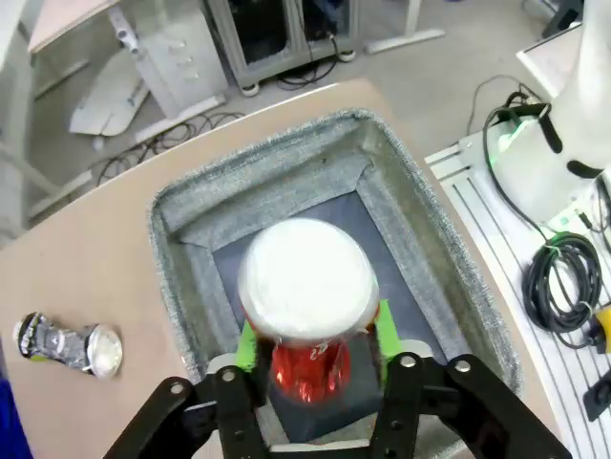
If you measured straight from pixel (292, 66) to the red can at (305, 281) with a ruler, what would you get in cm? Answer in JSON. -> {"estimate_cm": 151.7}
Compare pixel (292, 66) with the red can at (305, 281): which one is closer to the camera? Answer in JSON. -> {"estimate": "red can at (305, 281)"}
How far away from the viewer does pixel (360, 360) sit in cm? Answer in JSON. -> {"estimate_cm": 29.5}
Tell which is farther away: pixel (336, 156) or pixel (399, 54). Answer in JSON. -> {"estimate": "pixel (399, 54)"}
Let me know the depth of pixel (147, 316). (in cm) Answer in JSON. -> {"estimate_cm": 32.9}
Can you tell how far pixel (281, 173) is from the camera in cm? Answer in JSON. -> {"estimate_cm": 32.1}
